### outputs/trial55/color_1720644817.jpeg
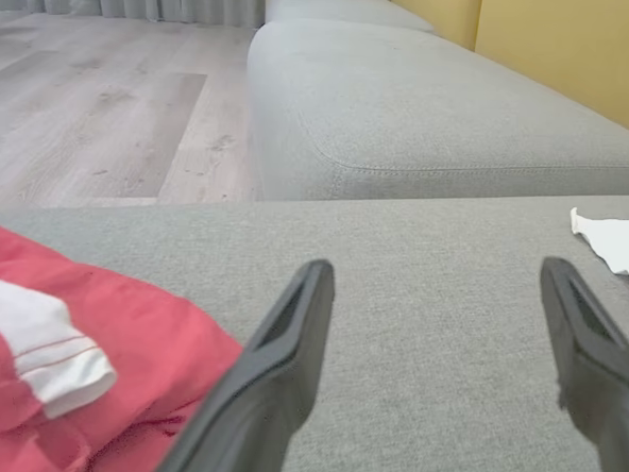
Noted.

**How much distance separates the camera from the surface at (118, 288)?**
0.259 meters

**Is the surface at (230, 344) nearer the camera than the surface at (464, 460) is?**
no

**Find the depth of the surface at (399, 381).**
0.233 meters

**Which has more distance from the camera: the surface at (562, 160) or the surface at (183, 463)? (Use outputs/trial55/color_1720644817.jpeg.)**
the surface at (562, 160)

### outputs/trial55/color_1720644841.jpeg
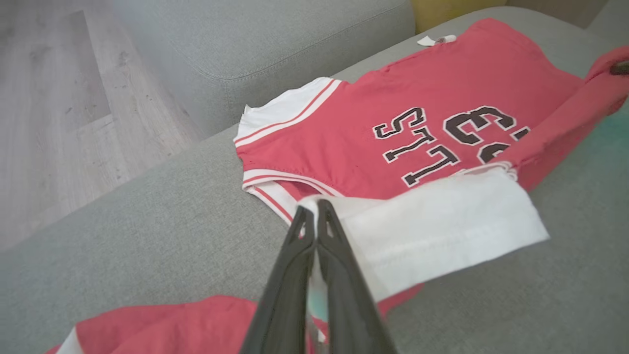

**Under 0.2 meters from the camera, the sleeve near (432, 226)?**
yes

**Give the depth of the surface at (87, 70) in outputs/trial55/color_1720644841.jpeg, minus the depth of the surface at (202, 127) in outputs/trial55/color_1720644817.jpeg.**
-0.577 meters

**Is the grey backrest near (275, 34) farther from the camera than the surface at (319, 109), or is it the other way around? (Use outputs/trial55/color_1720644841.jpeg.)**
the grey backrest near (275, 34)

